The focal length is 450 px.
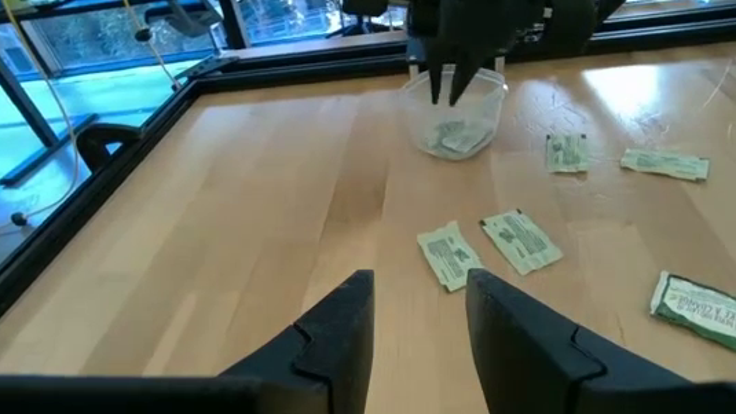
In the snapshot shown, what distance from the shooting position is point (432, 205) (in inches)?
14.82

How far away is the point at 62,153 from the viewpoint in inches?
108.11

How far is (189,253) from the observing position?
0.379 m

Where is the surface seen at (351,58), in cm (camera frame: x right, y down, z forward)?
(-2.4, -21.7, 65.4)

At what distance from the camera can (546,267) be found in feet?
0.998

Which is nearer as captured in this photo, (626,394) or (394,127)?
(626,394)

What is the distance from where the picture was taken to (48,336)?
1.082 feet

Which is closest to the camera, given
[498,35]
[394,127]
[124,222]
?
[498,35]

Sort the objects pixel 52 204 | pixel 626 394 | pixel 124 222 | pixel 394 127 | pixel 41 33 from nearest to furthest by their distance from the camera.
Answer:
pixel 626 394 → pixel 124 222 → pixel 394 127 → pixel 52 204 → pixel 41 33

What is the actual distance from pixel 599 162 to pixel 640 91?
0.501 ft

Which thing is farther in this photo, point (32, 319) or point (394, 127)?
point (394, 127)

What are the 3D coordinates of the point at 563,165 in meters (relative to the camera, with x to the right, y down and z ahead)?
(0.173, -0.037, 0.390)

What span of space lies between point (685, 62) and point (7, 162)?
3432mm

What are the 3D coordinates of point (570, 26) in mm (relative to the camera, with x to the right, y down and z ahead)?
(148, -132, 322)

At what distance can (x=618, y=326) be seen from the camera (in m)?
0.259

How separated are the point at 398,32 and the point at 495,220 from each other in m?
0.454

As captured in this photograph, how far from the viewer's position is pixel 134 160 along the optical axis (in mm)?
523

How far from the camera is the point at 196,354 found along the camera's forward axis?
11.61 inches

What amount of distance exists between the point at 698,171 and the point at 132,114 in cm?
318.5

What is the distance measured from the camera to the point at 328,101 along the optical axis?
57.9 centimetres

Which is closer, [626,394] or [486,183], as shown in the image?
[626,394]

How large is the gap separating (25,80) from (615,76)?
3.969m

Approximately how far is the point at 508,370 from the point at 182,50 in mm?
3746
